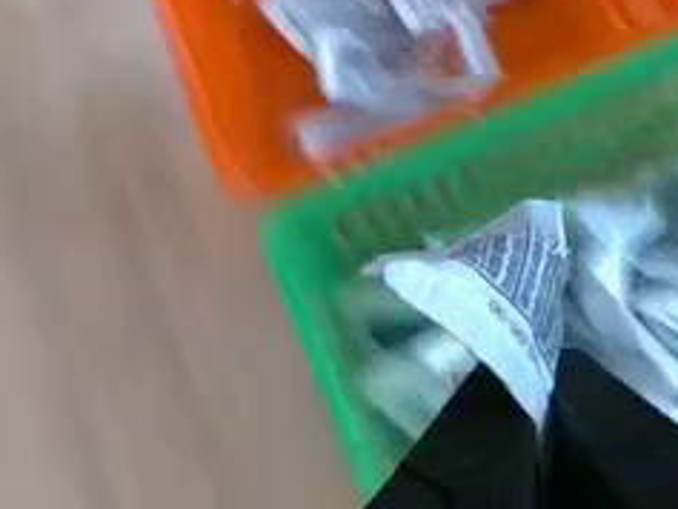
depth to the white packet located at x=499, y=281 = 4.0 inches
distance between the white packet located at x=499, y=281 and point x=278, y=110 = 8.3 inches
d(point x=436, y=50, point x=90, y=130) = 4.7 inches
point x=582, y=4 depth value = 12.0 inches
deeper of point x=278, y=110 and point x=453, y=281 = Point x=278, y=110
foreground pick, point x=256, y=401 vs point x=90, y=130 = Point x=256, y=401
